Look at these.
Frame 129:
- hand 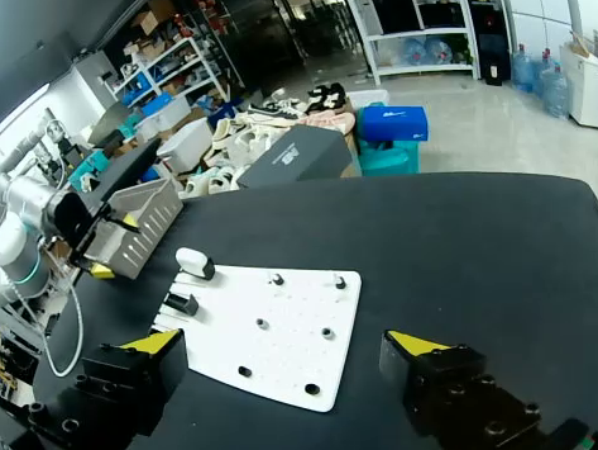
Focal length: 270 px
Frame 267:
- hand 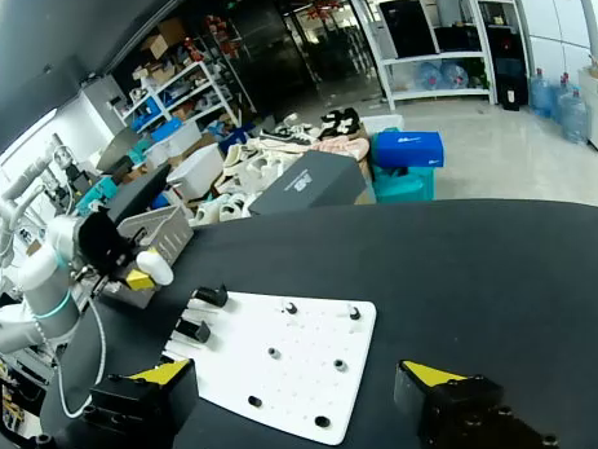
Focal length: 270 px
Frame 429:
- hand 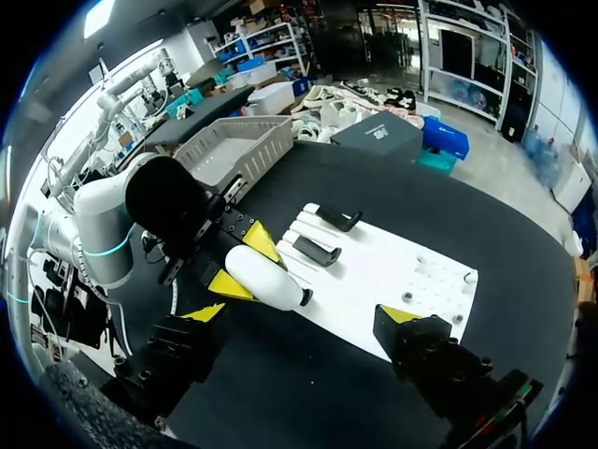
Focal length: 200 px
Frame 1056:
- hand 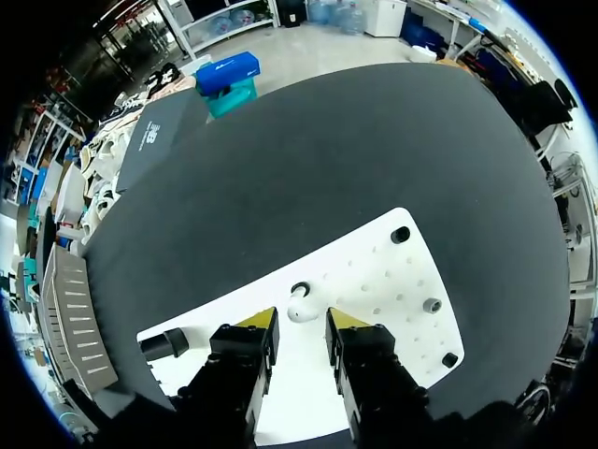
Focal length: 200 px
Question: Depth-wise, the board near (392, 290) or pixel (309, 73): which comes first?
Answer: The board near (392, 290), I think.

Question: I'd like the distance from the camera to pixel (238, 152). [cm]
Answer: I'd estimate 17.1 centimetres.

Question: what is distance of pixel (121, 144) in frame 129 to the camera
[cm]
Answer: Estimated at 299.0 centimetres.

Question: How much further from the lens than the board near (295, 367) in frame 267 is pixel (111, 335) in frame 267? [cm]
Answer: by 19.6 centimetres

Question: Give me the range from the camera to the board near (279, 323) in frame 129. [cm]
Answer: 28.8 centimetres from the camera.

